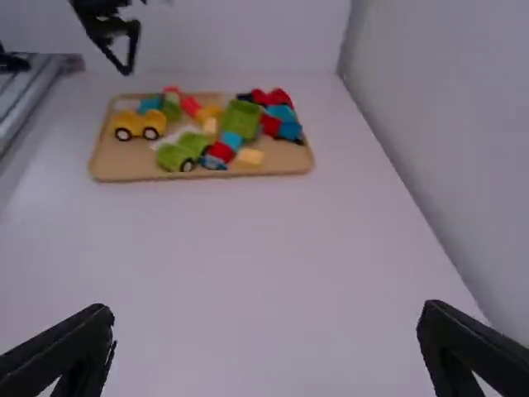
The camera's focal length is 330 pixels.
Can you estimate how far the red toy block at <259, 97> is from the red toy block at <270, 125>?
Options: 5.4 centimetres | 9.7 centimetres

9.7 centimetres

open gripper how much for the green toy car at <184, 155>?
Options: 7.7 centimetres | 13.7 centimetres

7.7 centimetres

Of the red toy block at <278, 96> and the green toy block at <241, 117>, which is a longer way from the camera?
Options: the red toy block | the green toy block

the red toy block

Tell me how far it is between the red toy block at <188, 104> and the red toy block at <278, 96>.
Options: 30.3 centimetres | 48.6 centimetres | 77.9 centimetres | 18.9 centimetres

18.9 centimetres

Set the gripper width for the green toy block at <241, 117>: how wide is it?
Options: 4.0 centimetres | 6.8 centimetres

6.8 centimetres

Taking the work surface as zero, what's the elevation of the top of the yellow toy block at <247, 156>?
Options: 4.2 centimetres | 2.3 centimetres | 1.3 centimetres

2.3 centimetres

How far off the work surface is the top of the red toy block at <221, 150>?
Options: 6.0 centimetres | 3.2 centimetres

3.2 centimetres

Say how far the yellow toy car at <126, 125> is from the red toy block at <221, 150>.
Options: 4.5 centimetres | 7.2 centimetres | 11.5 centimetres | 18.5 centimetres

18.5 centimetres

